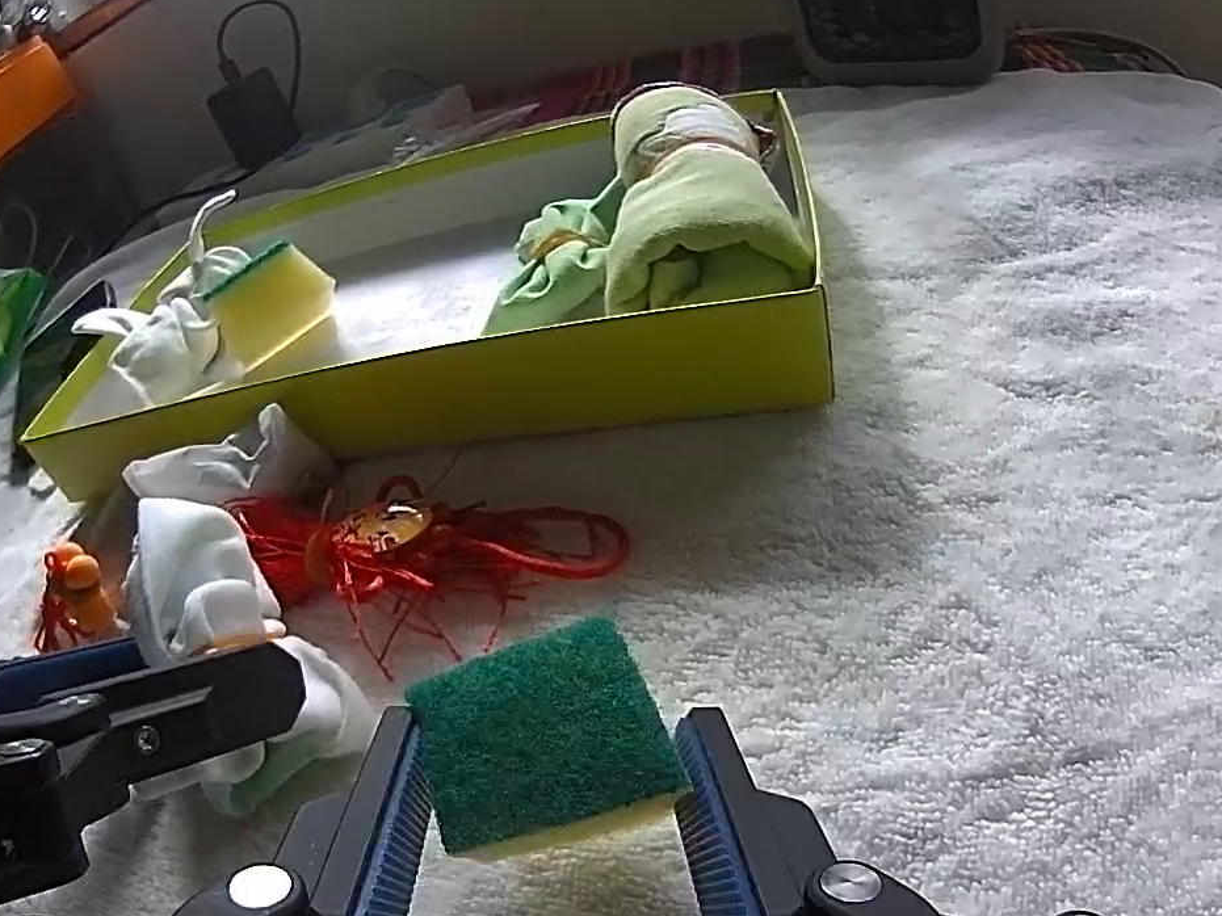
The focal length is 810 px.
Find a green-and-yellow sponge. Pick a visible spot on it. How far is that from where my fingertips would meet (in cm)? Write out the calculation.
Where the fingertips would meet: at (550, 751), depth ≈ 12.9 cm
Green-and-yellow sponge: at (546, 746), depth ≈ 10.6 cm
Ahead = object depth − fingertip depth = 10.6 − 12.9 = -2.3 cm
Right of the fingertips ≈ -0.1 cm
Down from the fingertips ≈ -0.7 cm
Straight-line distance = √(ahead² + right² + down²) = √((-2.3)² + (-0.1)² + (-0.7)²) = 2.4 cm
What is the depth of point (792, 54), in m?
0.43
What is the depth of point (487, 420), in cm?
21.0
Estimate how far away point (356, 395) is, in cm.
21.0
